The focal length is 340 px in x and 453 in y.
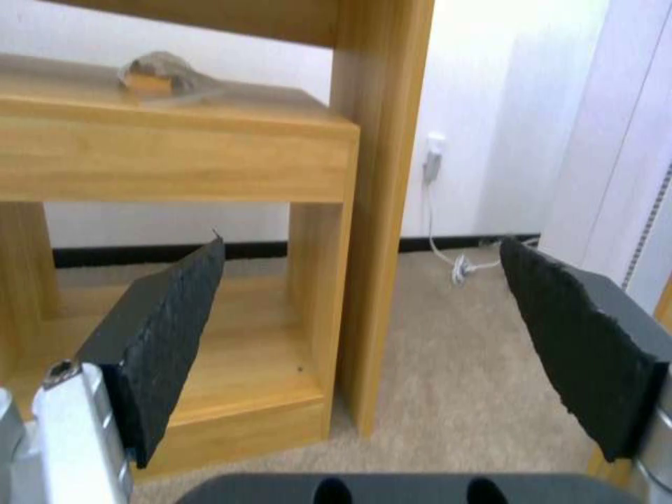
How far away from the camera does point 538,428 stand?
813 mm

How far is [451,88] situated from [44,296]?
1.320 metres

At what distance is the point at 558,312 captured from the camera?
94mm

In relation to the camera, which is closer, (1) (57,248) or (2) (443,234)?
(1) (57,248)

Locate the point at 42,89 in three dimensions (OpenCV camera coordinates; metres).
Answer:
(-0.370, -0.152, 0.425)

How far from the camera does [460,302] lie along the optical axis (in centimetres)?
119.3

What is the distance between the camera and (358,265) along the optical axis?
0.683m

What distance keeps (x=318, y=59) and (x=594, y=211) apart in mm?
927

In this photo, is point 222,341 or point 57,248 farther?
point 57,248

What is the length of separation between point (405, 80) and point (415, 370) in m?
0.600

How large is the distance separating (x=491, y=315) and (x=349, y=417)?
0.649 metres

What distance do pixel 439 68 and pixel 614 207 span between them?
0.645m

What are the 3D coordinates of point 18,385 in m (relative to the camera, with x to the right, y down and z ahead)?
(-0.565, 0.181, 0.601)

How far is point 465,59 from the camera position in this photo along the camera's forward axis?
1256 millimetres

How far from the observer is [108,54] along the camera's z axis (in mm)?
939

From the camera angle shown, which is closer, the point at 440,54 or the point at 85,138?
the point at 85,138

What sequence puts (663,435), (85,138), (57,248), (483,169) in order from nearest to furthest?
1. (663,435)
2. (85,138)
3. (57,248)
4. (483,169)

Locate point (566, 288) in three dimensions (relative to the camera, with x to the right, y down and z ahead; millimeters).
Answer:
(63, 8, 92)

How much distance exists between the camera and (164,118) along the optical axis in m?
0.425

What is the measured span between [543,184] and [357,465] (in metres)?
1.426

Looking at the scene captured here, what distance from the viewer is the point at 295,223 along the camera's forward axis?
2.830ft

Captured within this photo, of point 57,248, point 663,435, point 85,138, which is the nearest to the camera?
point 663,435

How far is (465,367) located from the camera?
3.098 feet
